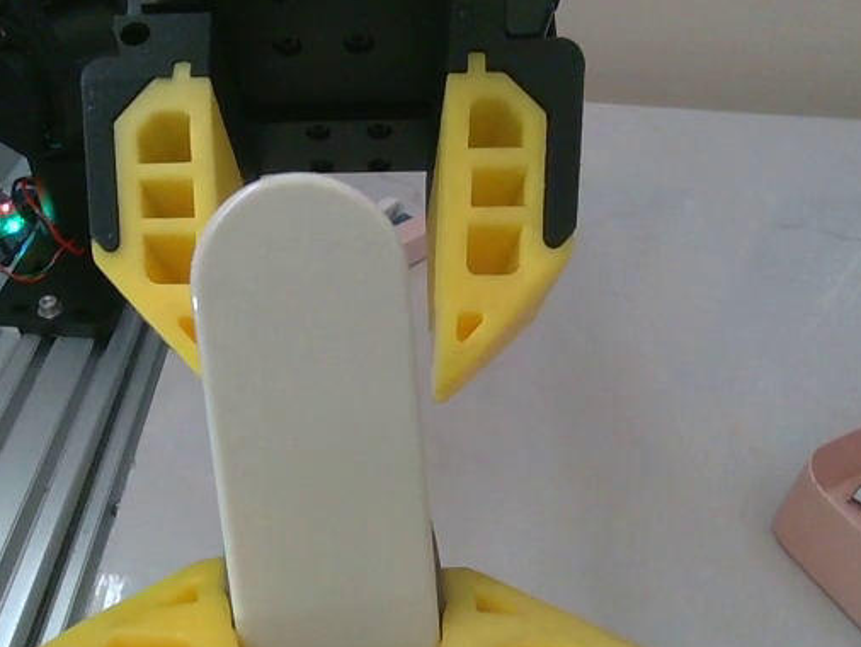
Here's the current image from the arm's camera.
I need the distance from the fingertips to the small pink stapler located at (829, 521). Report lengths in centimeters. Answer in JSON. -> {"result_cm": 25.8}
